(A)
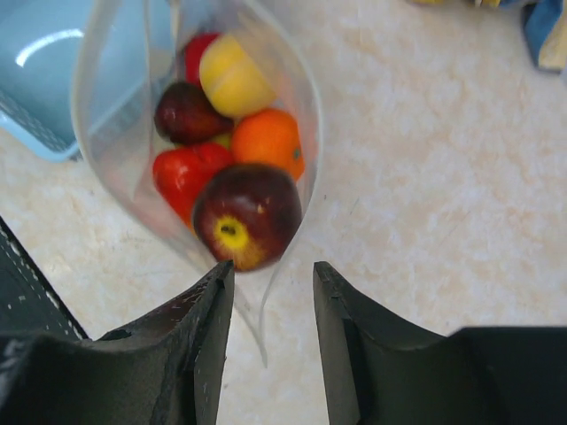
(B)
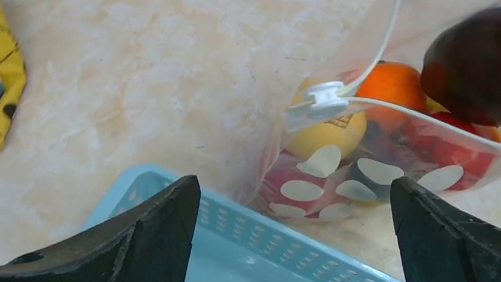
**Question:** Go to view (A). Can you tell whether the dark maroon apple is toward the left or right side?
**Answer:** Left.

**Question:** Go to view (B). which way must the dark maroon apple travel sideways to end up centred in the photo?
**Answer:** Left.

